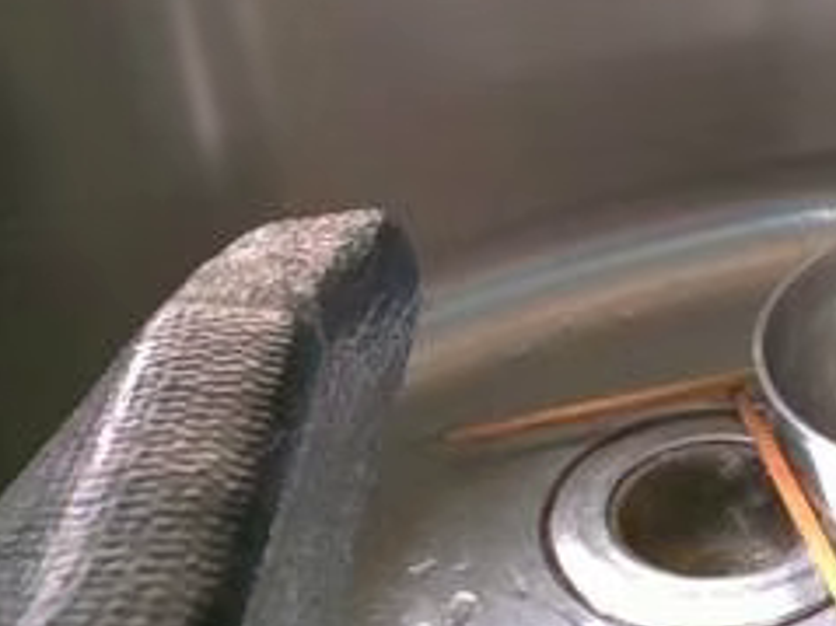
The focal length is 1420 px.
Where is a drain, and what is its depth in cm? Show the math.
Pixel: (673, 543)
Edges: (575, 591), (772, 493)
Apparent span = √((772 - 575)² + (591 - 493)²) = 220 px
Physical span ≈ 7.1 cm
Depth = focal length · physical span / apparent span = 1420 · 7.1 / 220 = 45.8 cm
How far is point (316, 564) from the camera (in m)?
0.07
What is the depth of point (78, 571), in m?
0.06
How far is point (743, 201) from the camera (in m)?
0.55
